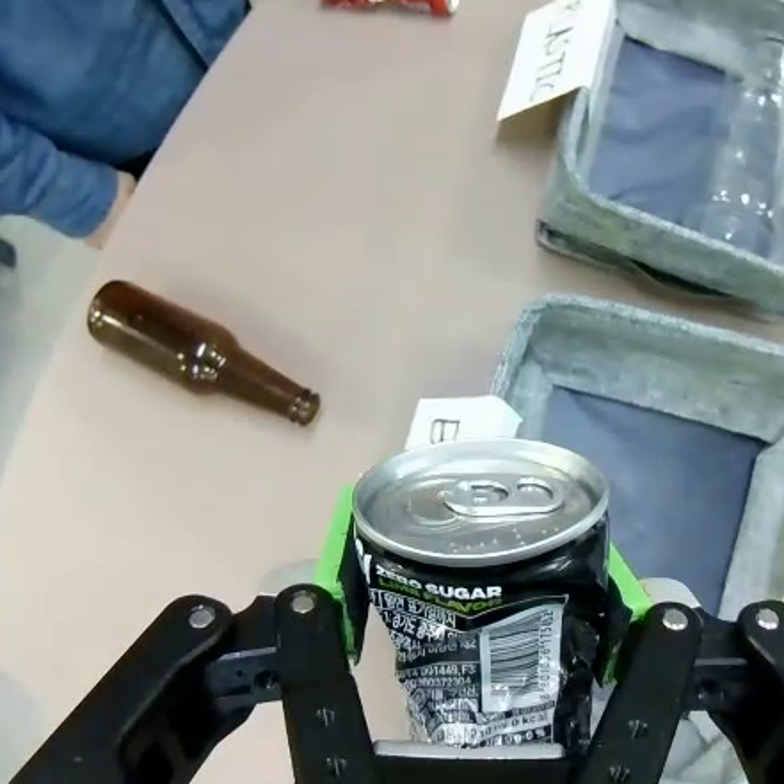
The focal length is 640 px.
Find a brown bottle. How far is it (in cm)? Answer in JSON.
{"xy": [132, 320], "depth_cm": 41.7}
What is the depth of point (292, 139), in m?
0.495
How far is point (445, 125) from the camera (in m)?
0.502
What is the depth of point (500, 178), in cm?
49.0
